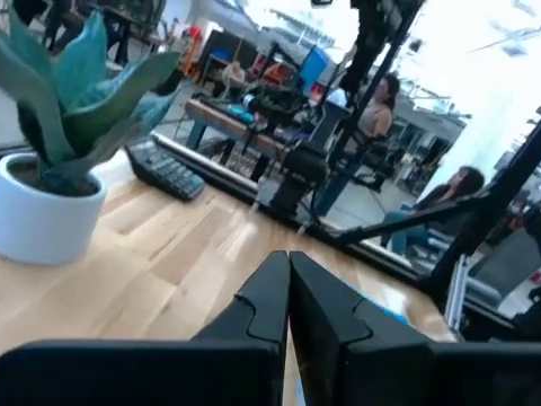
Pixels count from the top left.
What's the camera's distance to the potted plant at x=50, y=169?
Approximately 31.7 cm
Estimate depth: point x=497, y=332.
Approximately 76.5 cm
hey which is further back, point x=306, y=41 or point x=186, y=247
Point x=306, y=41
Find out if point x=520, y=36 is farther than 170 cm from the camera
Yes
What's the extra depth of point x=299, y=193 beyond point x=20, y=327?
Approximately 49.4 cm
